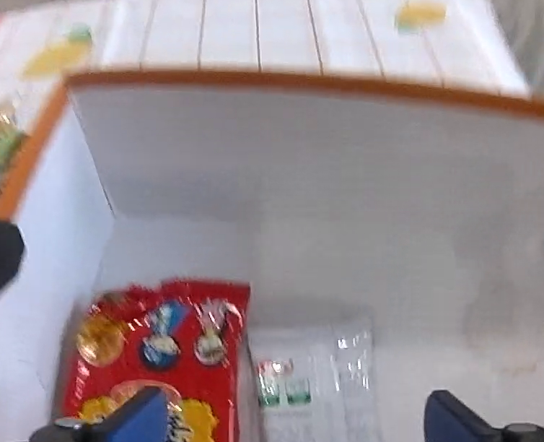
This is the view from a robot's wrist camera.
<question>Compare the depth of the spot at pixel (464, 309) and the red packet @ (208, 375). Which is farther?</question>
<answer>the spot at pixel (464, 309)</answer>
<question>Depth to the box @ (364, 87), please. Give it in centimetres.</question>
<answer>23.6 centimetres</answer>
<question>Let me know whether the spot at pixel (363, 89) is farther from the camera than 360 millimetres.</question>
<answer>no</answer>
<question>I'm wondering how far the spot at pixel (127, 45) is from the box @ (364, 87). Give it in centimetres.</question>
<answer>29.1 centimetres</answer>
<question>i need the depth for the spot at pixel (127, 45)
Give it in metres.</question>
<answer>0.452 metres</answer>
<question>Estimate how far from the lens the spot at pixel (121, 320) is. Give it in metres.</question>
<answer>0.256 metres</answer>
